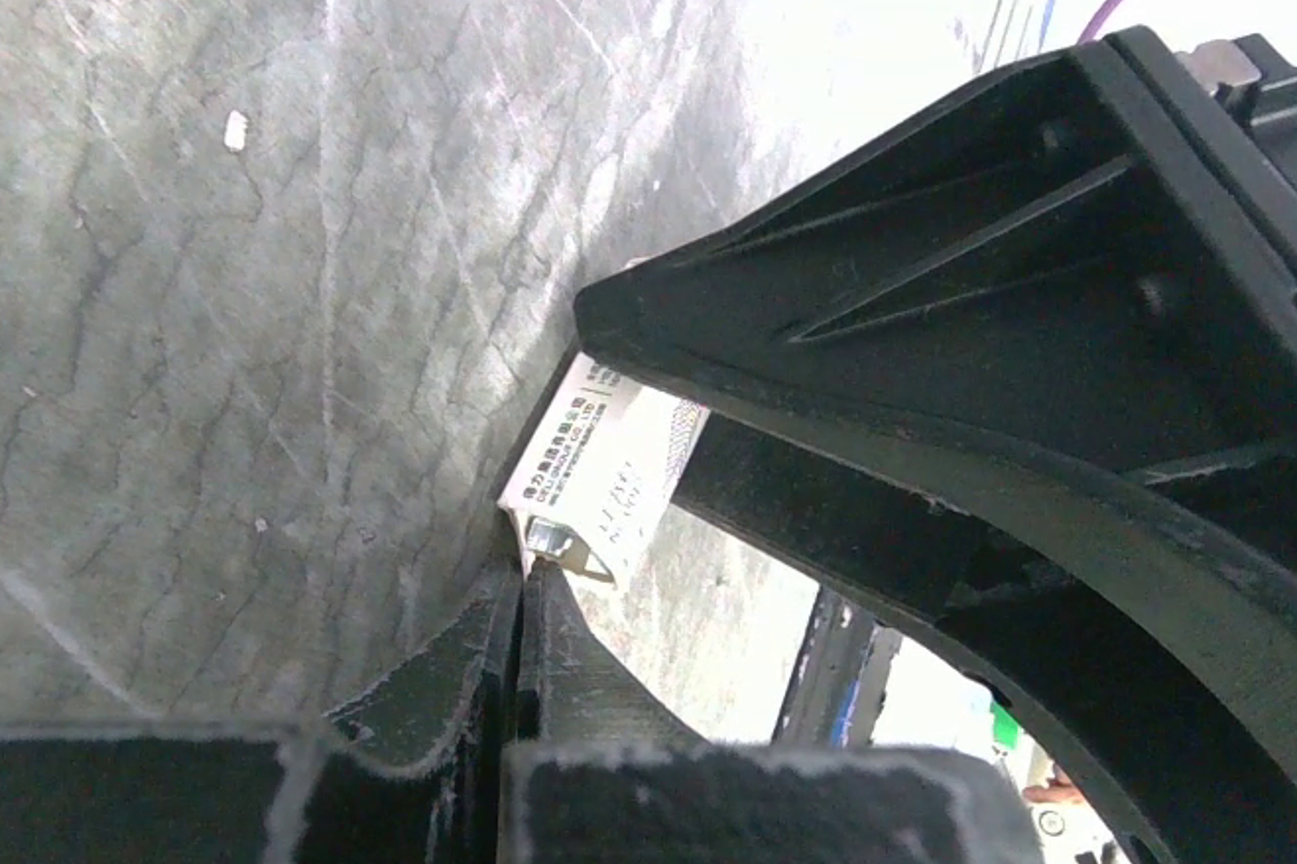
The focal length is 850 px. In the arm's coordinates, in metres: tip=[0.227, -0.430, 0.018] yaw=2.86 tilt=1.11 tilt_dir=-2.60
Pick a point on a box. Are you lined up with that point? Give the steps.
Box: at (599, 457)
Going straight down, the gripper lands at: (528, 571)
Offset right in the picture ~ 0.007 m
Offset up in the picture ~ 0.021 m
Picture right, in the arm's axes = (cos(yaw), sin(yaw)) = (cos(2.86), sin(2.86)) = (-0.961, 0.278)
Picture up, in the arm's axes = (-sin(yaw), cos(yaw)) = (-0.278, -0.961)
Move = offset right * picture right + offset up * picture up = 0.007 * (-0.961, 0.278) + 0.021 * (-0.278, -0.961) = (-0.013, -0.018) m
New position = tip + move = (0.227, -0.430) + (-0.013, -0.018) = (0.214, -0.448) m
Distance to move = sqrt((-0.013)**2 + (-0.018)**2) = 0.022 m
Lined up (within 0.02 m)? 0.022 >= 0.02, so no
